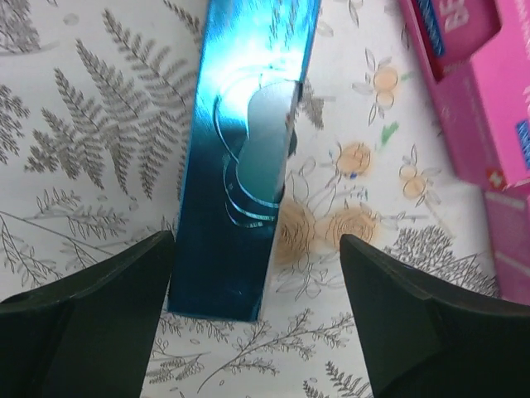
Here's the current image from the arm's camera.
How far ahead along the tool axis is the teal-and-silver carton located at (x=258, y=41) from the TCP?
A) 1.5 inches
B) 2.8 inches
A
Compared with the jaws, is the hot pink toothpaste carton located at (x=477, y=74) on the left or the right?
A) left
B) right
B
